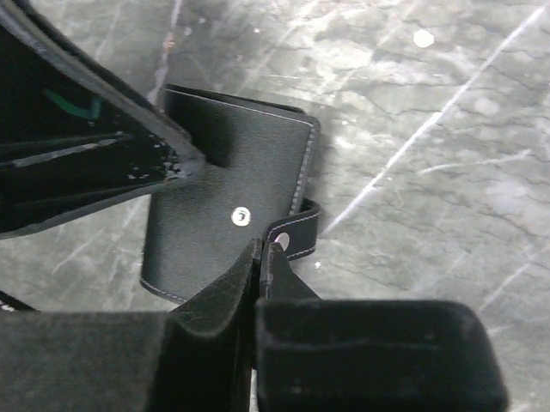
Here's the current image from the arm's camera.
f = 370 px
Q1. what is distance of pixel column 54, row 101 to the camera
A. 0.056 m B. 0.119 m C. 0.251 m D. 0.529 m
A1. B. 0.119 m

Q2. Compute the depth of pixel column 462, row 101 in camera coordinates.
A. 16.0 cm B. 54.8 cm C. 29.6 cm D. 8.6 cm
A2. A. 16.0 cm

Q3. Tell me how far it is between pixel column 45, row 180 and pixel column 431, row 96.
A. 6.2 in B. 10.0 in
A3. A. 6.2 in

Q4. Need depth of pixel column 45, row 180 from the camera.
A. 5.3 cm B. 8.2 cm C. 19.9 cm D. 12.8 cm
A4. D. 12.8 cm

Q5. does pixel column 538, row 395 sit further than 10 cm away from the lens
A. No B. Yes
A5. B. Yes

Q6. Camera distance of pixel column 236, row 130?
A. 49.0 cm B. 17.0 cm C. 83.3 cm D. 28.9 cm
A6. B. 17.0 cm

